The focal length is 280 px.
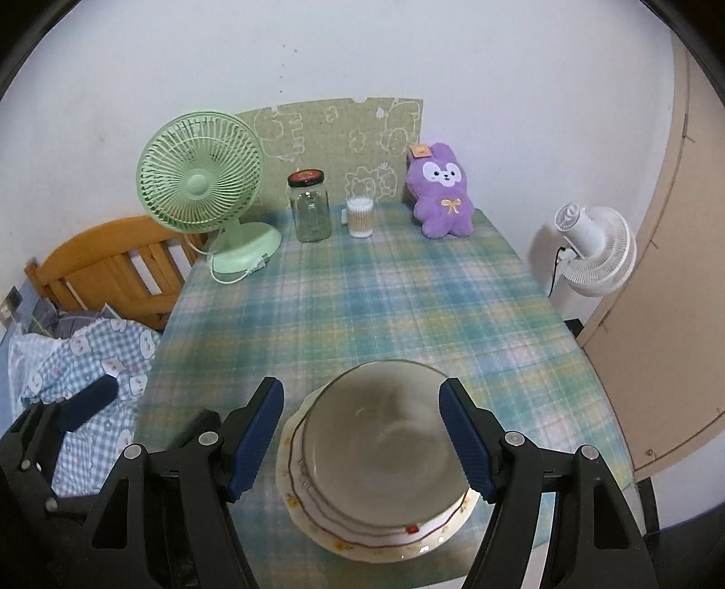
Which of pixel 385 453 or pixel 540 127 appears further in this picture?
pixel 540 127

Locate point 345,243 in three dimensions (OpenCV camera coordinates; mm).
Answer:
(-29, -137, 556)

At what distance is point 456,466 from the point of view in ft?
0.545

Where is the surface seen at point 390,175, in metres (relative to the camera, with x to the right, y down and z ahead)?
(0.072, -0.319, 0.602)

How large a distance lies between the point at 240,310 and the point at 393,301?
25.4cm

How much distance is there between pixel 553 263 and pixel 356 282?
2.766 ft

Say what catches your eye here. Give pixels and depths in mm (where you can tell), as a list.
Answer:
- dark lid (306, 179): 471 mm
- green desk fan (204, 181): 331 mm
- greenish patterned board (340, 132): 513 mm
- table (408, 295): 450 mm
- wooden headboard (108, 267)
- pale bowl (385, 435): 199 mm

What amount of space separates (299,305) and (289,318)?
0.030 m

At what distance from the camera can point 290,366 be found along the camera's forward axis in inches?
14.32

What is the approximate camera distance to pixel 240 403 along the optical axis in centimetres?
32.5

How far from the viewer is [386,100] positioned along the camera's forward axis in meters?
0.468

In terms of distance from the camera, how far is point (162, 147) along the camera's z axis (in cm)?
27.5

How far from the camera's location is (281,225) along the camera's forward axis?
0.620 meters

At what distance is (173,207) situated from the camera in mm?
342

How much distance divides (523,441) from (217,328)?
1.459ft

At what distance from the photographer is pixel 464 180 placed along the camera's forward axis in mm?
534

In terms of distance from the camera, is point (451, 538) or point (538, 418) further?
point (538, 418)

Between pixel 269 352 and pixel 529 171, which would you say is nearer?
pixel 269 352
